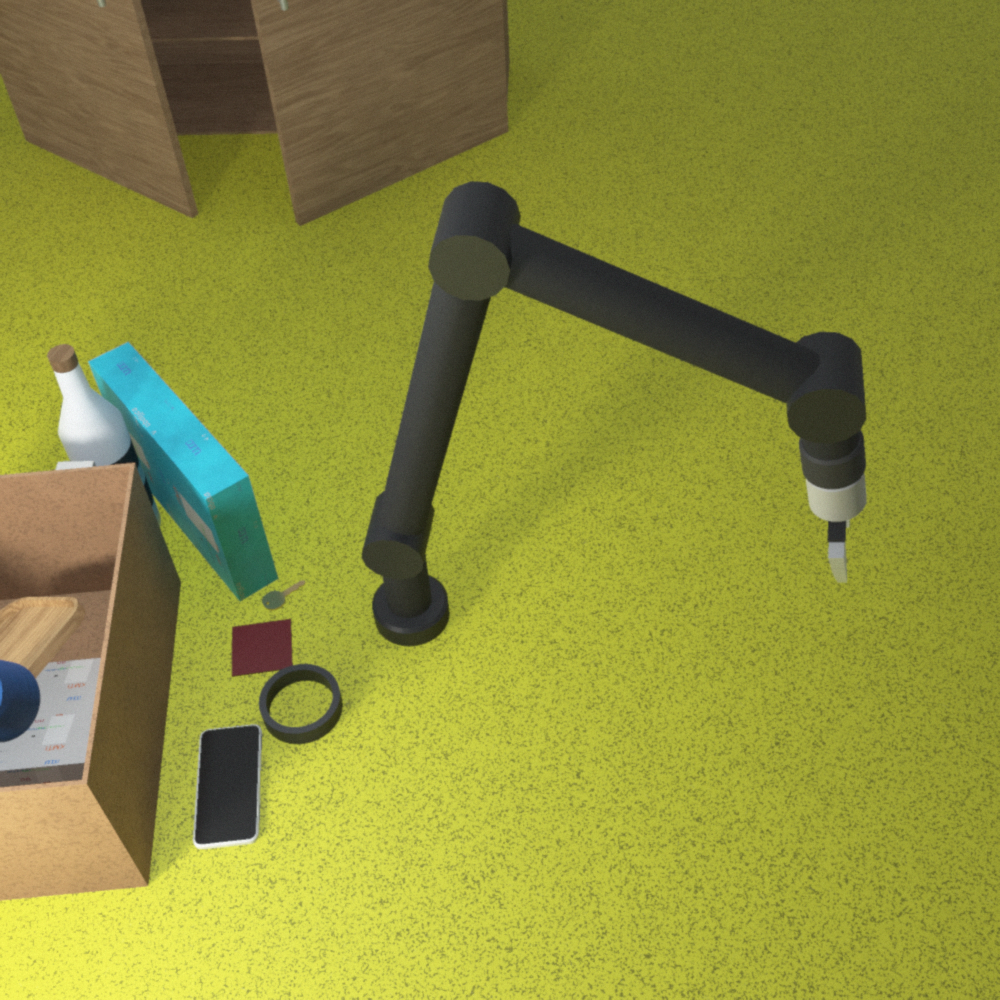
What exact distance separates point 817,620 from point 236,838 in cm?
70.9

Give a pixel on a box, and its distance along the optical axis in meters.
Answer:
(189, 472), 1.427 meters

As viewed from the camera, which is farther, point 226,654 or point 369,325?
point 369,325

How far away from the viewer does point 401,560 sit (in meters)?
1.373

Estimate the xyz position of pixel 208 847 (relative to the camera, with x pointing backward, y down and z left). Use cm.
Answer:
(-132.8, 36.8, 30.9)

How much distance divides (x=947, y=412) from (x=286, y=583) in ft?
2.993

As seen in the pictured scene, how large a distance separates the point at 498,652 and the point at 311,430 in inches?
17.97

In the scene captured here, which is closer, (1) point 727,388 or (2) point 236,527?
(2) point 236,527

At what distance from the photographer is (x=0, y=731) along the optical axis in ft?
4.022

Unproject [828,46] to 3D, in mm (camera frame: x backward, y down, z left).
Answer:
(-2334, -844, -611)

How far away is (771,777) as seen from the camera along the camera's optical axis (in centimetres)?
135.7

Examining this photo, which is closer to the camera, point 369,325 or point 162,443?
point 162,443

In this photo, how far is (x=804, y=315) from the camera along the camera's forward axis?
1.846 meters

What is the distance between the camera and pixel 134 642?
4.388 feet

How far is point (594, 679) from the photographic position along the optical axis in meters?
1.449

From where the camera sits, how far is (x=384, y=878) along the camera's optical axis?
1.301m

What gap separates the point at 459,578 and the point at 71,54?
1.092m

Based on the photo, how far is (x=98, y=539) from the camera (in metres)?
1.489
